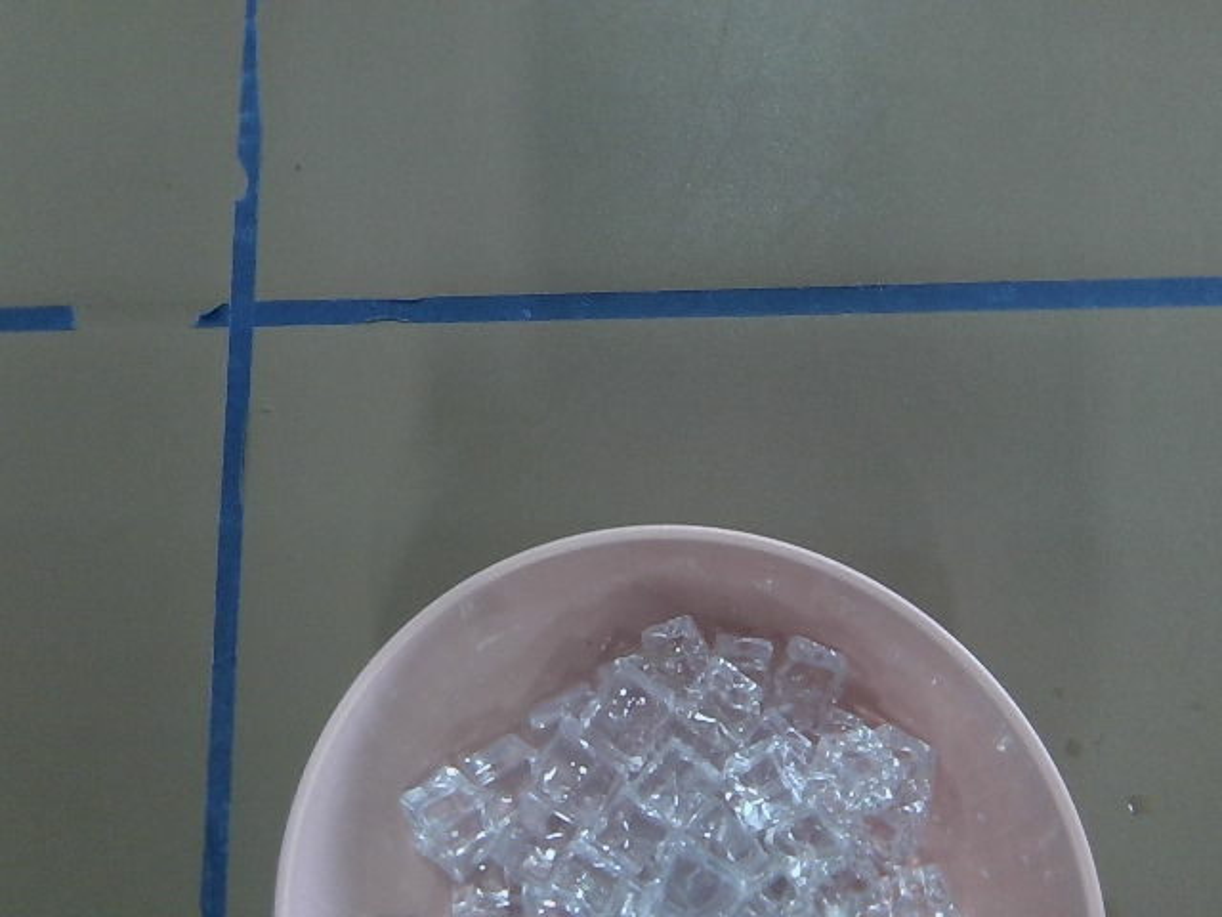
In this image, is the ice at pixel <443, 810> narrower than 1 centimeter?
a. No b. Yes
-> a
